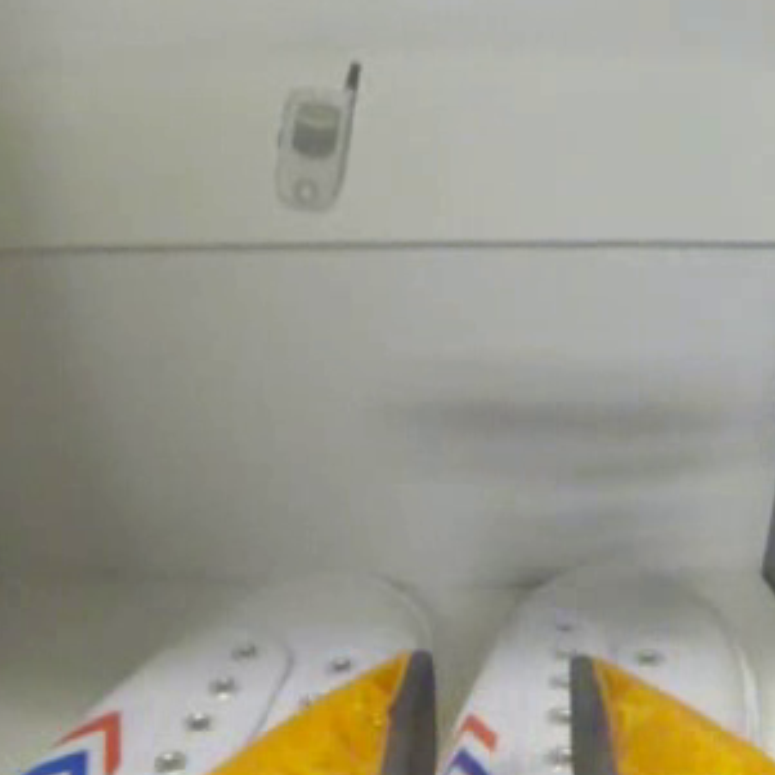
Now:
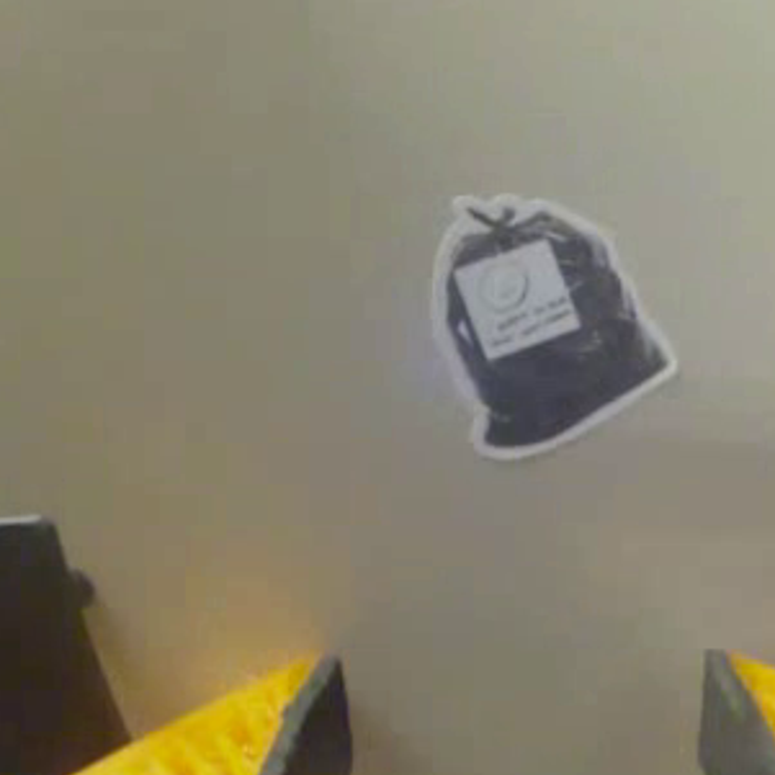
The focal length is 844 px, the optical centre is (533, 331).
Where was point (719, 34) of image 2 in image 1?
out of view
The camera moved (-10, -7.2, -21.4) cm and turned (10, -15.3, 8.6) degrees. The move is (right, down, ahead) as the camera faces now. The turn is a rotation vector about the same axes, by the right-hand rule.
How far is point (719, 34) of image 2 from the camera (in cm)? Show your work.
Match in image 1: out of view, so can't triangulate
Estimated depth: about 14.8 cm
